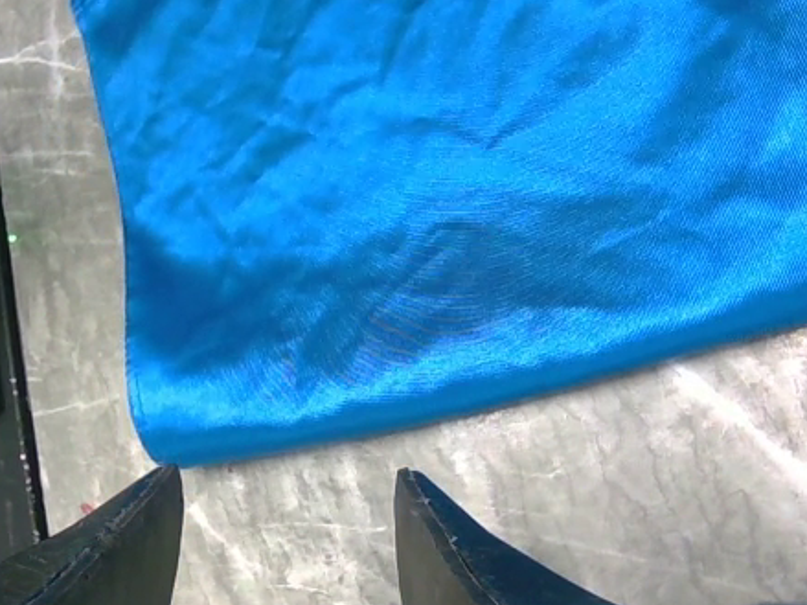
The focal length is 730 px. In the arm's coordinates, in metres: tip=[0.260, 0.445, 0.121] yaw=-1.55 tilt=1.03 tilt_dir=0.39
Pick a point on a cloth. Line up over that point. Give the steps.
Cloth: at (429, 190)
Spot straight below the gripper: (458, 466)
Gap right in the image ≈ -0.007 m
Gap up in the image ≈ 0.092 m
Image right, in the arm's axes = (cos(yaw), sin(yaw)) = (cos(-1.55), sin(-1.55)) = (0.021, -1.000)
Image up, in the arm's axes = (-sin(yaw), cos(yaw)) = (1.000, 0.021)
Move = gap right × image right + gap up × image up = -0.007 × (0.021, -1.000) + 0.092 × (1.000, 0.021) = (0.092, 0.009) m
Target = tip + move = (0.260, 0.445) + (0.092, 0.009) = (0.352, 0.454) m
Distance to move = √(0.092² + 0.009²) = 0.092 m
Lined up to begin with (within 0.02 m)? 0.092 ≥ 0.02, so no
